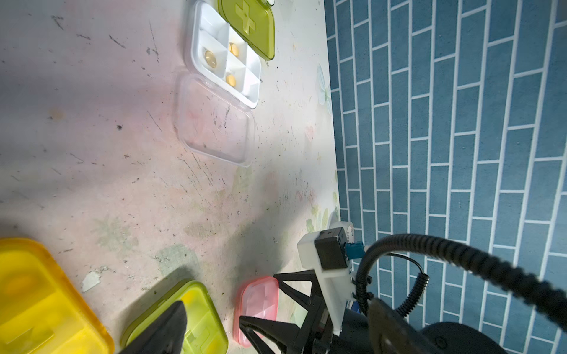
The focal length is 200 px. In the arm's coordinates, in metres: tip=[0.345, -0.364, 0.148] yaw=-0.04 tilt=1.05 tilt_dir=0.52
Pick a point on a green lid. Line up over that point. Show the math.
Green lid: pixel (249, 15)
Where the gripper would land: (148, 254)
Error right in the picture ≈ 0.109 m
Error up in the picture ≈ 0.261 m
Picture right, in the arm's axes = (cos(yaw), sin(yaw)) = (cos(-0.04), sin(-0.04)) = (0.999, -0.040)
Picture up, in the arm's axes = (-sin(yaw), cos(yaw)) = (0.040, 0.999)
Move = error right × picture right + error up × picture up = 0.109 × (0.999, -0.040) + 0.261 × (0.040, 0.999) = (0.119, 0.256) m
Goal = tip + move = (0.345, -0.364) + (0.119, 0.256) = (0.464, -0.108) m
Length of the move = √(0.119² + 0.256²) = 0.282 m
Lined up already (within 0.02 m)? 0.282 ≥ 0.02, so no
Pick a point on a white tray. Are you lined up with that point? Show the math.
White tray: pixel (213, 34)
Where the gripper would land: (148, 254)
Error right in the picture ≈ 0.062 m
Error up in the picture ≈ 0.213 m
Picture right, in the arm's axes = (cos(yaw), sin(yaw)) = (cos(-0.04), sin(-0.04)) = (0.999, -0.040)
Picture up, in the arm's axes = (-sin(yaw), cos(yaw)) = (0.040, 0.999)
Move = error right × picture right + error up × picture up = 0.062 × (0.999, -0.040) + 0.213 × (0.040, 0.999) = (0.070, 0.210) m
Goal = tip + move = (0.345, -0.364) + (0.070, 0.210) = (0.415, -0.154) m
Length of the move = √(0.070² + 0.210²) = 0.221 m
Lined up (within 0.02 m)? 0.221 ≥ 0.02, so no
